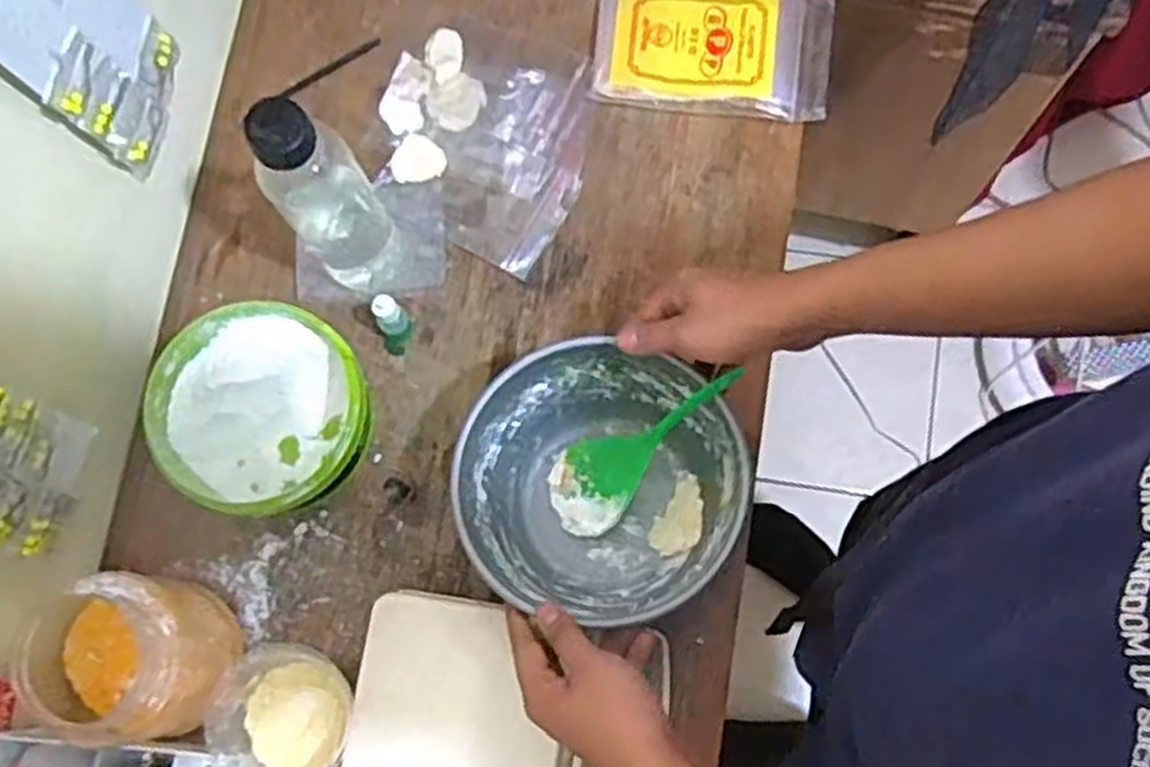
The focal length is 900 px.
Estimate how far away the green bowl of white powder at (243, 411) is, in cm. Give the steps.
Endpoints: (140, 412), (373, 414)
True size ≈ 17.6 cm
Size in the image = sqrt((373 - 140)^2 + (414 - 412)^2) = 233 px
Distance = focal length * true size / size in the image = 900 * 17.6 / 233 = 68.0 cm
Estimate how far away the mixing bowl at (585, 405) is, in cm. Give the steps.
Endpoints: (449, 483), (753, 483)
True size ≈ 22.1 cm
Size in the image = 753 - 449 = 304 px
Distance = focal length * true size / size in the image = 900 * 22.1 / 304 = 65.4 cm
